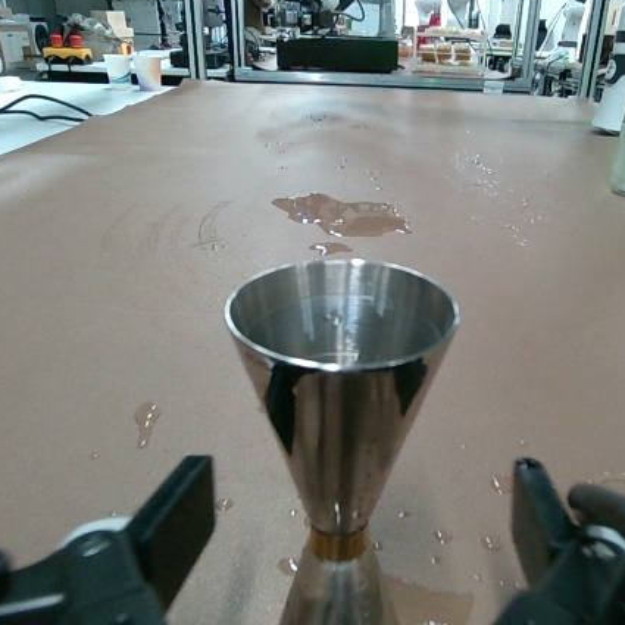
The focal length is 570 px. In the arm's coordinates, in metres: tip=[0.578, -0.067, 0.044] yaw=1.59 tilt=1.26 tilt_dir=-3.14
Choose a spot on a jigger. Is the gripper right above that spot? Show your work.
Jigger: pixel (343, 338)
Spot straight below the gripper: (362, 493)
Error right in the image ≈ -0.004 m
Error up in the image ≈ -0.005 m, ignoring height (the point only appears above the landing spot because of the viewpoint)
Image right, in the arm's axes = (cos(yaw), sin(yaw)) = (cos(1.59), sin(1.59)) = (-0.019, 1.000)
Image up, in the arm's axes = (-sin(yaw), cos(yaw)) = (-1.000, -0.019)
Move = error right × image right + error up × image up = -0.004 × (-0.019, 1.000) + (-0.005) × (-1.000, -0.019) = (0.005, -0.004) m
New position = tip + move = (0.578, -0.067) + (0.005, -0.004) = (0.583, -0.071) m
Length of the move = √(0.005² + (-0.004)²) = 0.006 m
Lined up (within 0.02 m)? 0.006 < 0.02, so yes
